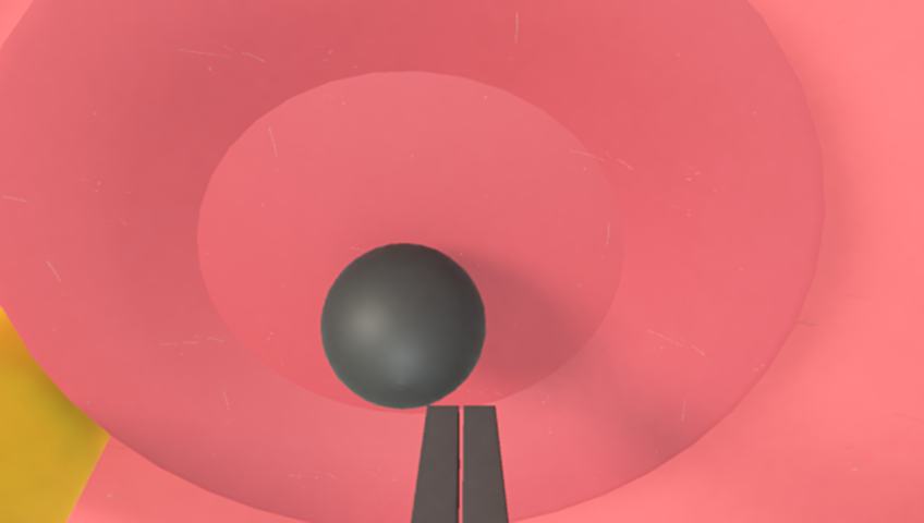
how far left or right do the fingers have to go to be in line with the ball
I need it in centimetres. Use signs: + is right. -1.3
Under 10 centimetres from my fingertips to the plate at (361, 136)? True or false? True.
distance from fingertips to the spot at (412, 280)? I need it in centimetres. 3.8
How far must I push the gripper forward so the fingertips line up with the ball? I need it in centimetres. 1.2
